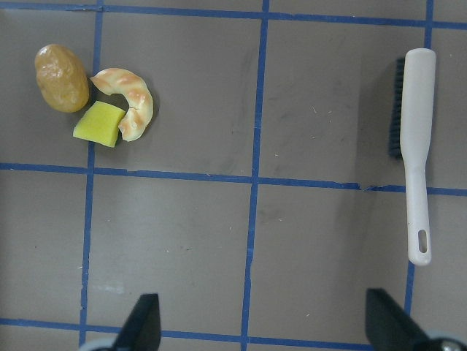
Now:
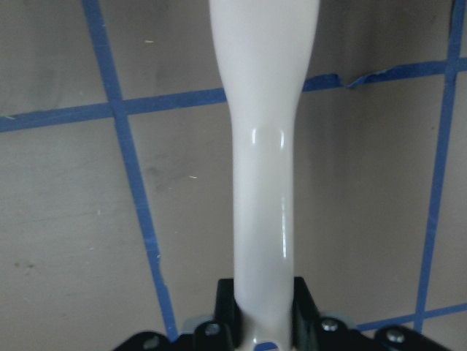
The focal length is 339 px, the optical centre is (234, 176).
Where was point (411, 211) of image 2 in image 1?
[397, 268]
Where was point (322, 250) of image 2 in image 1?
[343, 280]
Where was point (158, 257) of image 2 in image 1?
[252, 260]
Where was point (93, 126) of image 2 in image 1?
[242, 185]
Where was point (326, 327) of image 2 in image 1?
on the gripper
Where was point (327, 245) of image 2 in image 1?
[346, 278]
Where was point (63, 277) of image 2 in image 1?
[201, 260]
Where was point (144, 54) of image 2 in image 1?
[272, 159]
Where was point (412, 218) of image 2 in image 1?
[398, 272]
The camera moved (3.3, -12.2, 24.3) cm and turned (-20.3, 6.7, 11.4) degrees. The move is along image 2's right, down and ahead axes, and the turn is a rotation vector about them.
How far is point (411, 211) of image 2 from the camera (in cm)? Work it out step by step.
Same point in image 1: (397, 268)
Lens distortion: small
Without the rotation = (397, 268) rotated by (20.3, -6.7, -11.4) degrees = (351, 117)
Parallax in y = 117 - 211 = -94 px
Pixels from centre = 117 - 176 = -59 px
Depth = (focal length · move down - pixels from centre · move ahead) / parallax = (339 · (-12.2) - (-59) · 24.3) / (-94) = (-4135.8 - (-1433.7)) / (-94) = -2702.1 / (-94) = 28.7 cm
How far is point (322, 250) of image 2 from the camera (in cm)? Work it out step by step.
Same point in image 1: (343, 280)
Lens distortion: small
Without the rotation = (343, 280) rotated by (20.3, -6.7, -11.4) degrees = (303, 138)
Parallax in y = 138 - 250 = -112 px
Pixels from centre = 138 - 176 = -38 px
Depth = (focal length · move down - pixels from centre · move ahead) / parallax = (339 · (-12.2) - (-38) · 24.3) / (-112) = (-4135.8 - (-923.4)) / (-112) = -3212.4 / (-112) = 28.7 cm
